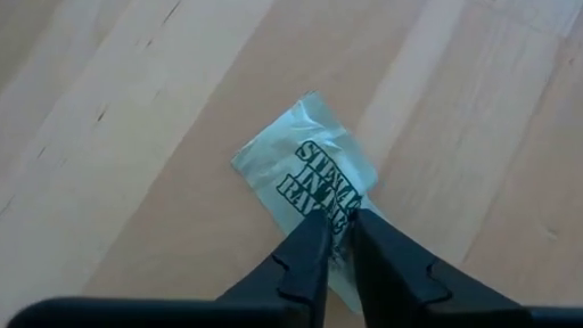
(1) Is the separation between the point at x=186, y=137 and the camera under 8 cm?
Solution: No.
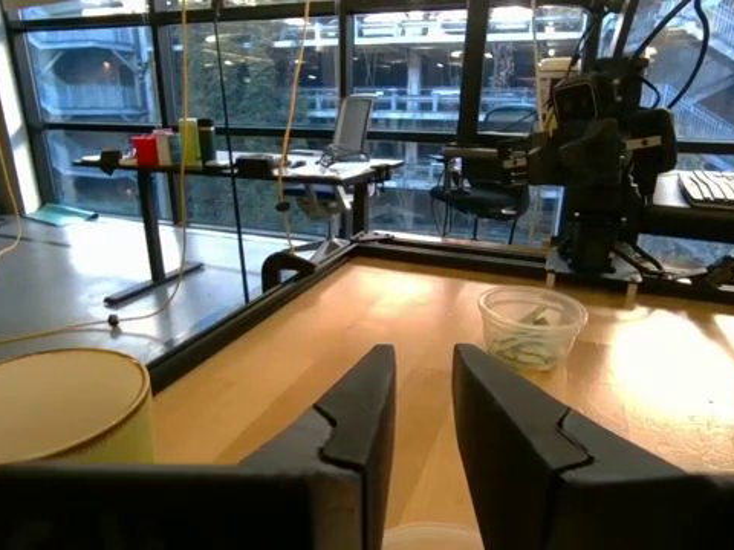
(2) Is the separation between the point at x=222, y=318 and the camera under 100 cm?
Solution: Yes.
